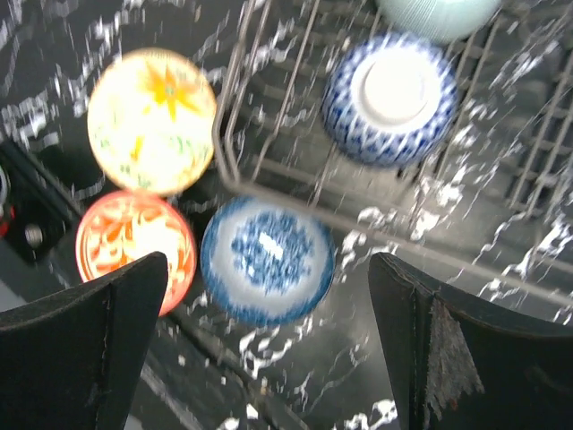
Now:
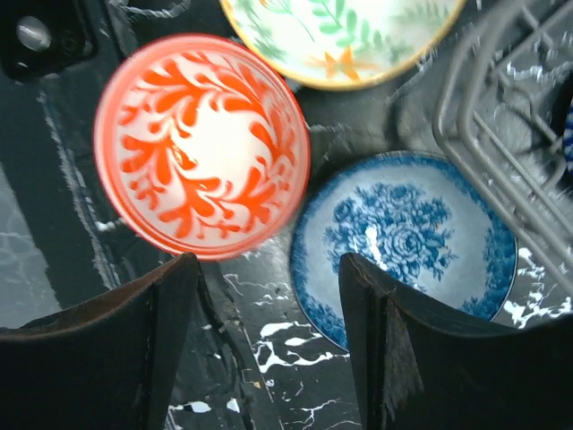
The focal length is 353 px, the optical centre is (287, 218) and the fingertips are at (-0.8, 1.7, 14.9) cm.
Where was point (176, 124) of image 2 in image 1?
[124, 243]
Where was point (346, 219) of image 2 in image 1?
[244, 249]
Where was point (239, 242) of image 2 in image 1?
[180, 293]
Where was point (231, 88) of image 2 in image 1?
[142, 208]
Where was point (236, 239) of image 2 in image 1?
[180, 293]
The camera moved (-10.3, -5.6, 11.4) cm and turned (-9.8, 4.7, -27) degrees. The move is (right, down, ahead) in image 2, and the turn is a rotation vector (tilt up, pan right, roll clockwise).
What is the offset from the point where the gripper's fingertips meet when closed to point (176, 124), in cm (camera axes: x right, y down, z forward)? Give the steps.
Match in image 1: (124, 243)
Lens distortion: small
With the camera's turn undone = (124, 243) rotated by (9.8, -4.7, 27) degrees = (106, 95)
Parallax in x = 106 - 176 = -70 px
Pixels from centre = 106 - 287 = -181 px
Depth = (focal length * move right - pixels from centre * move ahead) / parallax = (353 * (-10.3) - (-181) * 11.4) / (-70) = (-3635.9 - (-2063.4)) / (-70) = -1572.5 / (-70) = 22.5 cm
Right of the camera = (x - centre x) * depth / focal length = (176 - 287) * 22.5 / 353 = -7.1 cm
Down from the camera = (y - centre y) * depth / focal length = (124 - 218) * 22.5 / 353 = -6.0 cm
From the fingertips = (right, down, depth) - fingertips = (-7.1, -6.0, 22.5) - (-0.8, 1.7, 14.9) = (-6.3, -7.7, 7.6) cm
Is that point where the fingertips would close? no
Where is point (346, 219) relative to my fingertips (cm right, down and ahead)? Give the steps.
Match in image 1: (244, 249)
Lens distortion: small
With the camera's turn undone = (244, 249) rotated by (9.8, -4.7, 27) degrees = (220, 160)
Parallax in x = 220 - 346 = -126 px
Pixels from centre = 220 - 287 = -67 px
Depth = (focal length * move right - pixels from centre * move ahead) / parallax = (353 * (-10.3) - (-67) * 11.4) / (-126) = (-3635.9 - (-763.8)) / (-126) = -2872.1 / (-126) = 22.8 cm
Right of the camera = (x - centre x) * depth / focal length = (346 - 287) * 22.8 / 353 = 3.8 cm
Down from the camera = (y - centre y) * depth / focal length = (219 - 218) * 22.8 / 353 = 0.1 cm
From the fingertips = (right, down, depth) - fingertips = (3.8, 0.1, 22.8) - (-0.8, 1.7, 14.9) = (4.6, -1.6, 7.9) cm
Is that point where the fingertips would close? no
